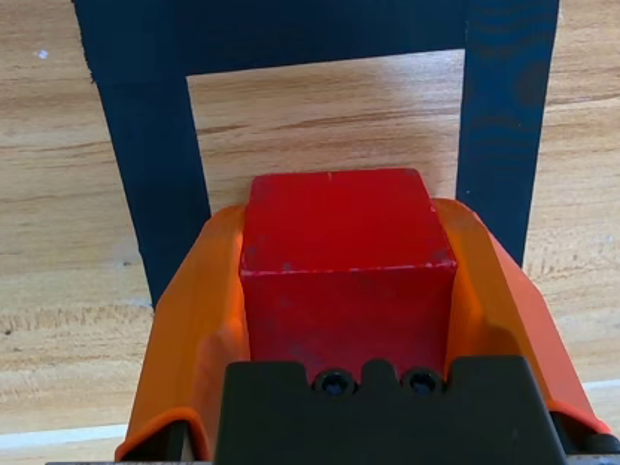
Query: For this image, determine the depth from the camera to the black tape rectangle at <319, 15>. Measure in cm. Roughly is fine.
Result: Approx. 12 cm
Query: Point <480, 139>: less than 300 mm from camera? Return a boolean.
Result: True
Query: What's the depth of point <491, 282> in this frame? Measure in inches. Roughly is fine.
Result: Approx. 4 in
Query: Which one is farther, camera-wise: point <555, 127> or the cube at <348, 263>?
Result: Point <555, 127>
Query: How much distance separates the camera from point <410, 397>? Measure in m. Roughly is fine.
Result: Approx. 0.07 m
